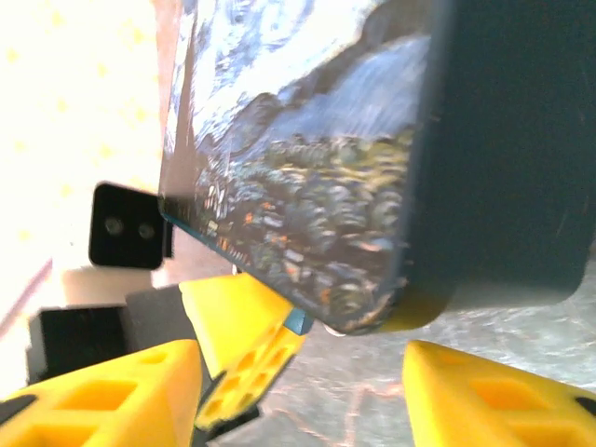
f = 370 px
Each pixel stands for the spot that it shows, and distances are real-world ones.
What's the as-the-crow-flies distance from pixel (308,62) to pixel (245,355)? Answer in a sentence.
The direct distance between pixel (308,62) and pixel (245,355) works out to 3.7 inches.
Quick one: how much further out is pixel (357,394) than pixel (212,223)? Answer in a sentence.
Relative to the camera, pixel (357,394) is deeper than pixel (212,223) by 3.3 inches.
What distance is pixel (26,121) from the camera at? Answer in a sentence.
Pixel (26,121) lies at roughly 22.9 inches from the camera.
Of pixel (271,78) and pixel (202,348), which is a longer way from the camera? Answer in a sentence.
In terms of distance to the camera, between pixel (271,78) and pixel (202,348) the larger belongs to pixel (202,348).
From where this photo was taken, how far away is pixel (308,62)? Answer in a sentence.
The camera is separated from pixel (308,62) by 3.0 inches.
